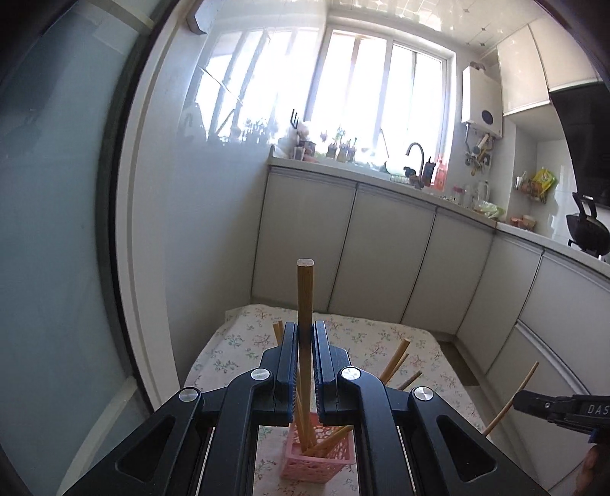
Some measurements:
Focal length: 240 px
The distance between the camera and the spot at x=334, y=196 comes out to 1009 mm.
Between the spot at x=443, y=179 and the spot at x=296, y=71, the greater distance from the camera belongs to the spot at x=443, y=179.
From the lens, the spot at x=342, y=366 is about 89 mm away.
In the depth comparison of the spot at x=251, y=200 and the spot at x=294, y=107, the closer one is the spot at x=251, y=200.
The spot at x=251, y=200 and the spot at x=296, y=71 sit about 791 mm from each other.
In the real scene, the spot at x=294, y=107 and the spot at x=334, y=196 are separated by 652 mm, point to point.
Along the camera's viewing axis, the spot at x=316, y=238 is 1078 mm out.
